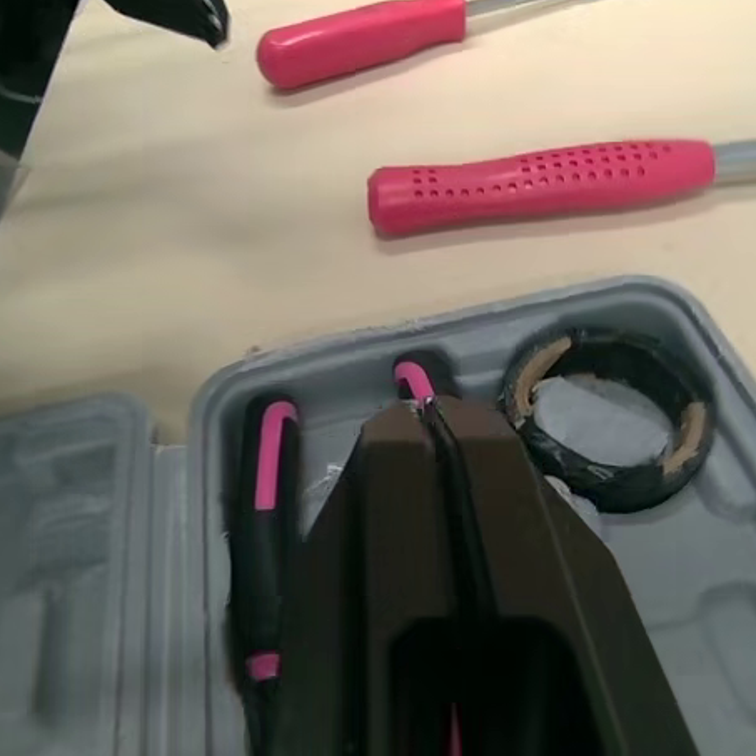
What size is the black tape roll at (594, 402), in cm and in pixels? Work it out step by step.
Physical span ≈ 4.6 cm
Endpoints: (521, 352), (694, 471)
Span in the image = √((694 - 521)² + (471 - 352)²) = 210 px
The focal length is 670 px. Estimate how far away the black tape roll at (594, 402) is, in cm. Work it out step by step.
Distance = focal length · physical span / span in the image = 670 · 4.6 / 210 = 14.7 cm
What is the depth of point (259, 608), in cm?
12.7
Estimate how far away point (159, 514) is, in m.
0.15
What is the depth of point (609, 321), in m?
0.17
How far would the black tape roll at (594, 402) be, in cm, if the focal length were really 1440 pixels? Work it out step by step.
Distance = focal length · physical span / span in the image = 1440 · 4.6 / 210 = 31.5 cm
